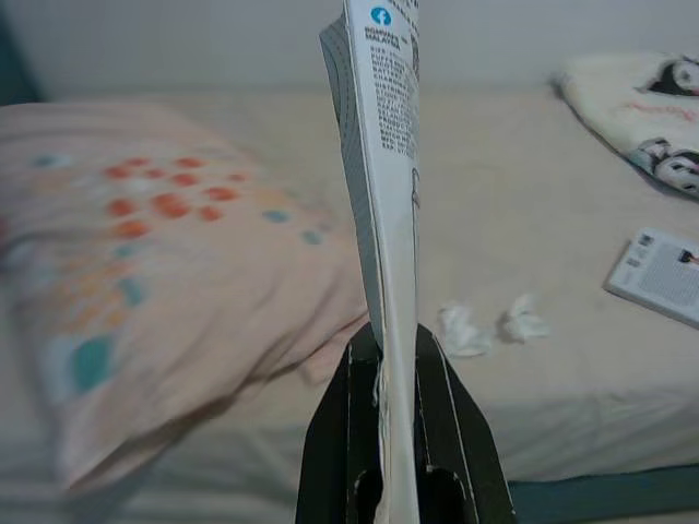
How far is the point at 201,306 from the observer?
415 mm

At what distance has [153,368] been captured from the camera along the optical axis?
380 mm

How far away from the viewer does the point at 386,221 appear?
3.46 inches

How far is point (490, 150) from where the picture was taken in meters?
0.875

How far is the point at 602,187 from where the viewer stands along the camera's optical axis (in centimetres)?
79.5

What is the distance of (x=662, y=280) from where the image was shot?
59.2cm

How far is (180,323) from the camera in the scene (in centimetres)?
40.2

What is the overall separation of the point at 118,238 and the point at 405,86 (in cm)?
42.4

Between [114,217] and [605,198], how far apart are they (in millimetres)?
752

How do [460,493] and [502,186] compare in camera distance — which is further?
[502,186]

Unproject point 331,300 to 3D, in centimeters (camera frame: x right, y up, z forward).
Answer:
(-2.4, -4.3, 48.9)

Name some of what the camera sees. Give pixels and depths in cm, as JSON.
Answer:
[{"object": "wrapper", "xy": [382, 164], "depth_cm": 9.6}]

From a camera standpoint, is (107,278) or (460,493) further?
(107,278)

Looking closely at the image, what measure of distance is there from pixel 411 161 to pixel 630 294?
59.9 cm

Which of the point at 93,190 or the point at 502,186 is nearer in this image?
the point at 93,190

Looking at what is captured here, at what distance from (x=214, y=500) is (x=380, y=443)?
1.635 ft

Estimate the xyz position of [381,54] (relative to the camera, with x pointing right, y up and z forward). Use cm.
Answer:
(0.7, 5.0, 10.9)

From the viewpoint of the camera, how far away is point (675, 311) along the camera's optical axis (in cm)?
55.6
